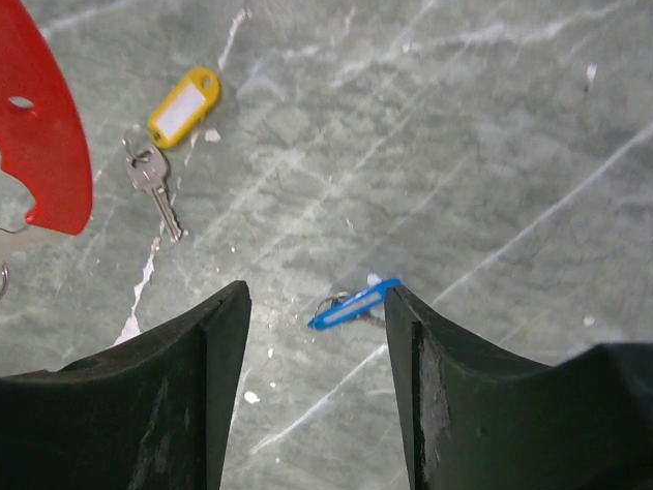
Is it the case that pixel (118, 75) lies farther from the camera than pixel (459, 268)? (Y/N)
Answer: Y
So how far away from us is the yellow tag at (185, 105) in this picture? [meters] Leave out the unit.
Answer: 0.209
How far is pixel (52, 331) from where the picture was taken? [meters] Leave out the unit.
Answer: 0.250
